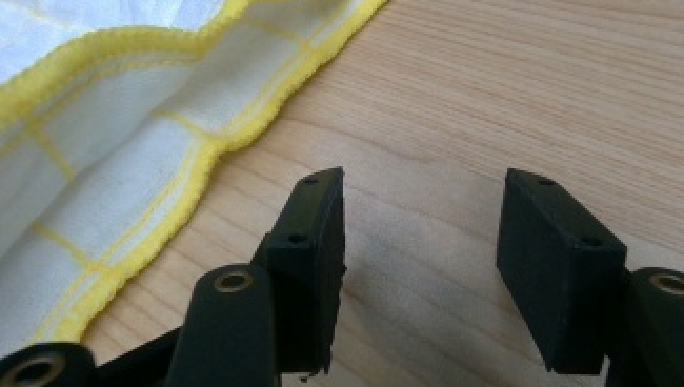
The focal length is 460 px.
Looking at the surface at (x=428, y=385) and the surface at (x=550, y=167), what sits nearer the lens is the surface at (x=428, y=385).
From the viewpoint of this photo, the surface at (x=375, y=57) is 0.150 m away.
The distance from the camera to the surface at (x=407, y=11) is 0.160 m.
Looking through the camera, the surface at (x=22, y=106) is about 0.108 m away.
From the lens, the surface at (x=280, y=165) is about 0.135 m away.
